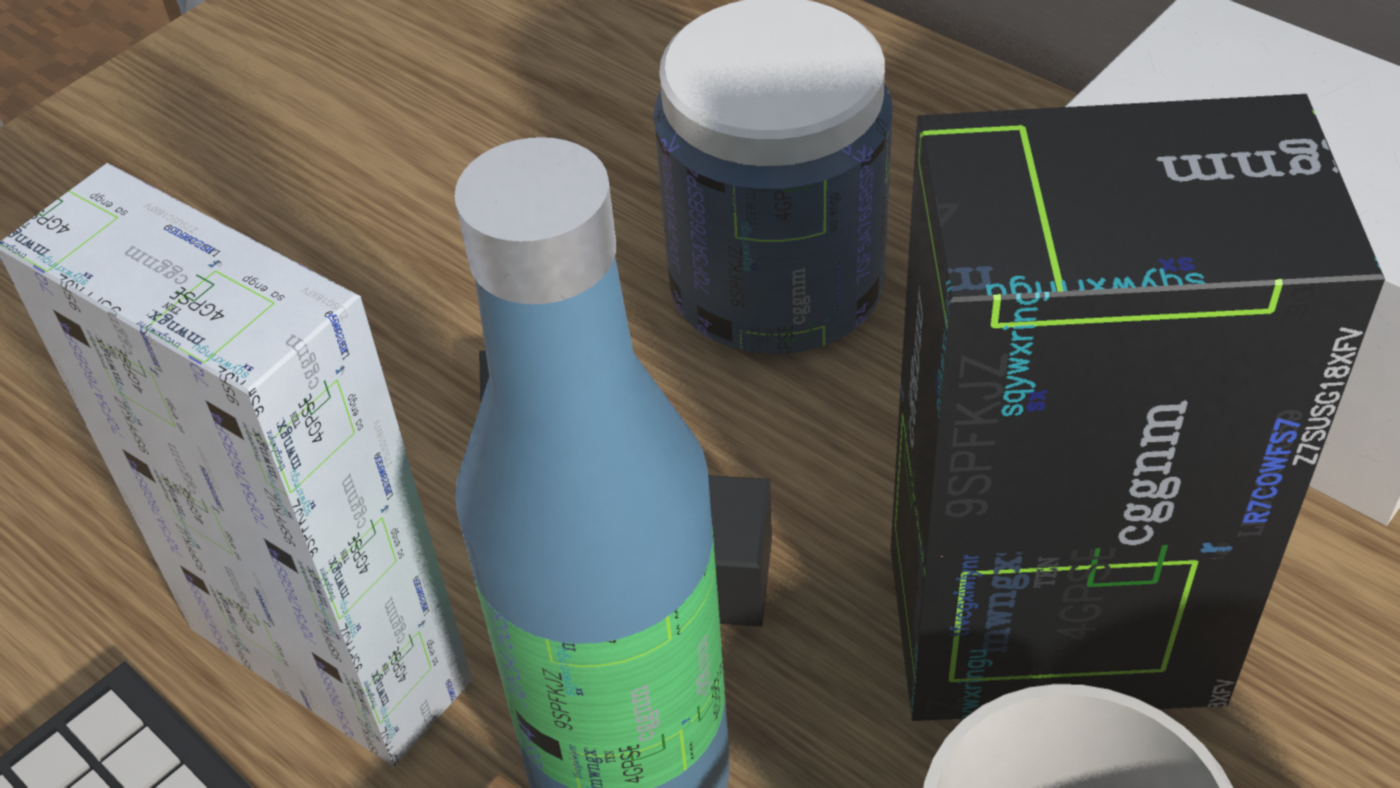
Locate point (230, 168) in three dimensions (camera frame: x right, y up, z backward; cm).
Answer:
(-19.5, 9.4, -68.6)

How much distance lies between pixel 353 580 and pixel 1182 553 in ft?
0.719

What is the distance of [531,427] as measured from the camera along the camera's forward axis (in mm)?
353

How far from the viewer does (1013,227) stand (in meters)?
0.377

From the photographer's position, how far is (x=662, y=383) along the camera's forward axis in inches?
23.45

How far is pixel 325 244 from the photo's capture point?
2.142ft

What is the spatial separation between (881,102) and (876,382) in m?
0.102

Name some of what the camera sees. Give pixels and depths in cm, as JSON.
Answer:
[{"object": "jar", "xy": [774, 173], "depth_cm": 53.4}]

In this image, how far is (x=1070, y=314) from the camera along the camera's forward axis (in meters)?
0.367

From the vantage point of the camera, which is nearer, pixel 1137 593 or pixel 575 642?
pixel 575 642

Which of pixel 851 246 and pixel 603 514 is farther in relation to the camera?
pixel 851 246

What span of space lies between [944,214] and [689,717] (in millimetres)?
148

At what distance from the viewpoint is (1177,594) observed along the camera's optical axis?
1.482 ft

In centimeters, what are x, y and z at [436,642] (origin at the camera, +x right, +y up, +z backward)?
(-7.8, -7.3, -48.8)

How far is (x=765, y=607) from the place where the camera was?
0.530 metres

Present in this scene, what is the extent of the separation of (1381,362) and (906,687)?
17.3 centimetres

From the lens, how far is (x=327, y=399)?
395 millimetres

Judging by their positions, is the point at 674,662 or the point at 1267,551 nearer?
the point at 674,662
